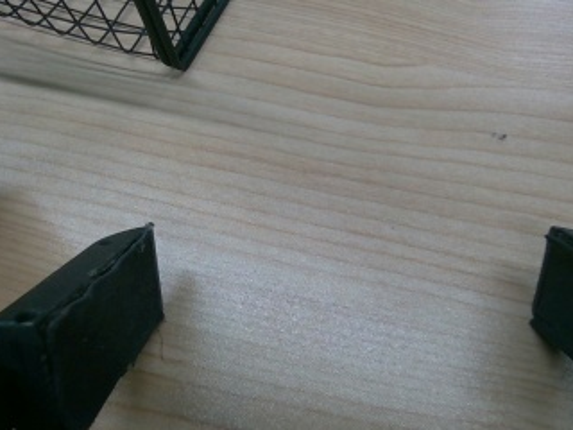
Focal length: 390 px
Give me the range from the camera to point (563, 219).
4.1 inches.
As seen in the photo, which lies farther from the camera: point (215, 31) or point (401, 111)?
Point (215, 31).
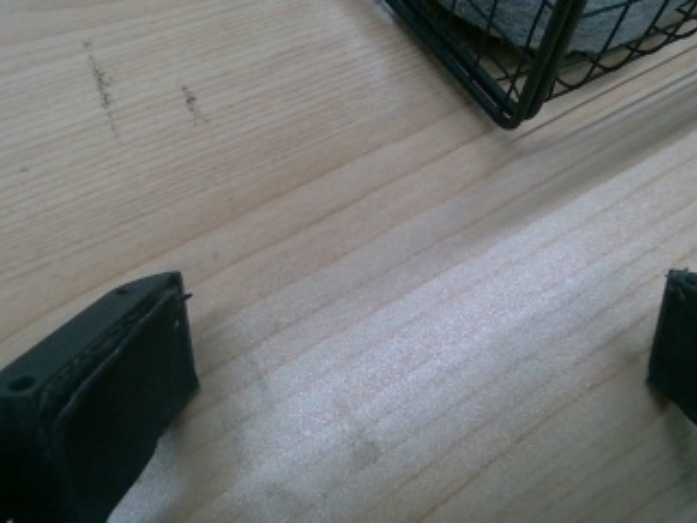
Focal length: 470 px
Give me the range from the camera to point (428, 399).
3.8 inches.
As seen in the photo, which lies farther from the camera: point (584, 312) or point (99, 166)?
Point (99, 166).
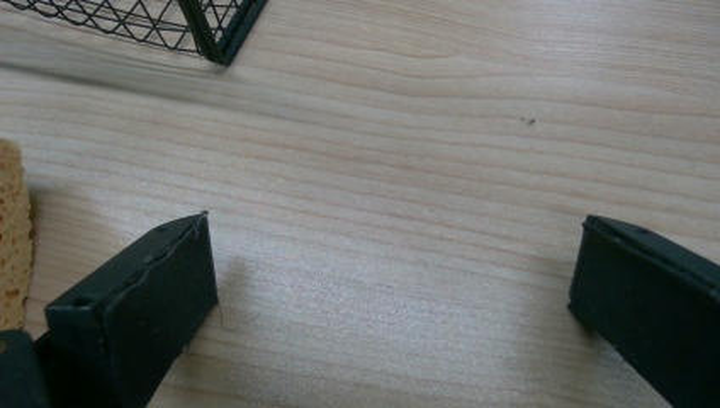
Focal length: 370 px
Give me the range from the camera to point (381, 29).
5.6 inches.
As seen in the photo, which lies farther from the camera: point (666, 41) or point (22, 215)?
Point (666, 41).
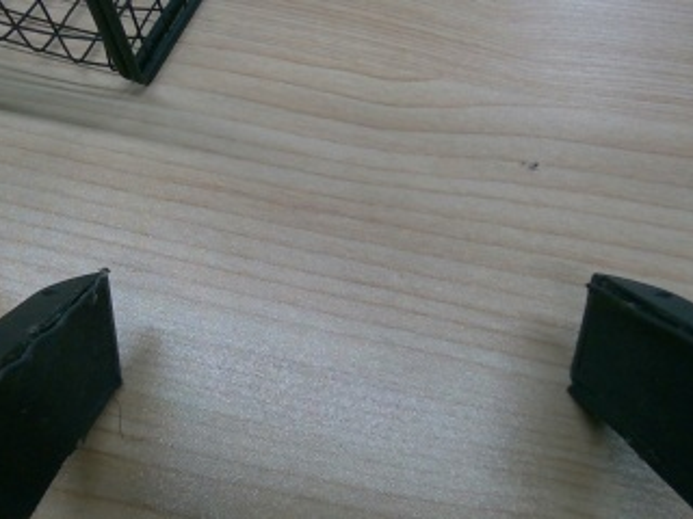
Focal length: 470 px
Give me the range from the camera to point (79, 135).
4.7 inches.
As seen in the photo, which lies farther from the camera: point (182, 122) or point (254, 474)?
Point (182, 122).
